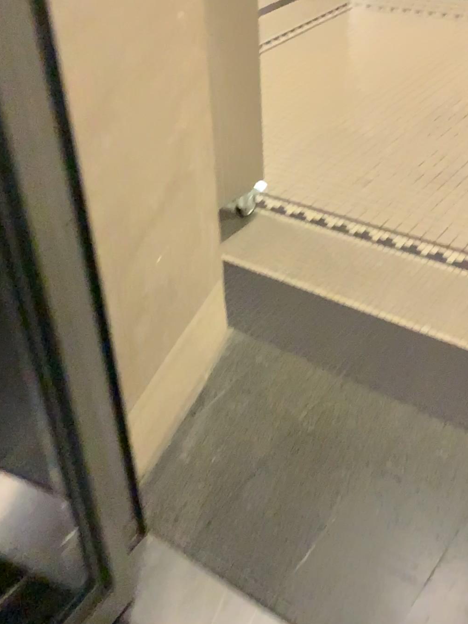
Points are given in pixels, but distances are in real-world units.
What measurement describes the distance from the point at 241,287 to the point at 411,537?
2.91ft

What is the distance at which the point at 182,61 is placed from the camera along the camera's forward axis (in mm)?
1411

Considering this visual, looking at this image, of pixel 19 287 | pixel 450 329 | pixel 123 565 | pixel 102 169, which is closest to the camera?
pixel 19 287

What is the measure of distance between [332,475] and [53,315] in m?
0.80

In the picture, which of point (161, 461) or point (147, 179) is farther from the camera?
point (161, 461)

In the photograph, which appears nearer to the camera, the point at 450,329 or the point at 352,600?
the point at 352,600

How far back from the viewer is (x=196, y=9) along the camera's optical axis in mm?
1437

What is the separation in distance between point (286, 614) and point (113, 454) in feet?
1.37

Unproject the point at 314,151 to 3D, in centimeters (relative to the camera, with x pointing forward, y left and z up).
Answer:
(283, -31, 62)

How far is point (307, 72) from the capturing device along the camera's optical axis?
3.56m

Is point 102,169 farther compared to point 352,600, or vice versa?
point 352,600

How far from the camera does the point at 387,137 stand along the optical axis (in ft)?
9.53

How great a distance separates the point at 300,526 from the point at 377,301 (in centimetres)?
78

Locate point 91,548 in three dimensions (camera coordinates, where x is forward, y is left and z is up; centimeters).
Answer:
(121, 23, -38)

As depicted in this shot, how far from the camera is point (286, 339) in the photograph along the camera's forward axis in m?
1.93

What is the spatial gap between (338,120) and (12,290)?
2421mm

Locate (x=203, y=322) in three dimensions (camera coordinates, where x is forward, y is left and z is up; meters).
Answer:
(1.83, 0.08, -0.02)

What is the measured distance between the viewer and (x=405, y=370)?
182 cm

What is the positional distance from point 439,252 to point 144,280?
1.14 meters

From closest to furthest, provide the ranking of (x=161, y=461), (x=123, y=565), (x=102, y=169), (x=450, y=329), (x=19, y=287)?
(x=19, y=287) → (x=102, y=169) → (x=123, y=565) → (x=161, y=461) → (x=450, y=329)

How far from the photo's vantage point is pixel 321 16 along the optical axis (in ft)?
14.1

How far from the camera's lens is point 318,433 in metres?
1.67

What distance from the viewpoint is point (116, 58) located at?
1.18 meters
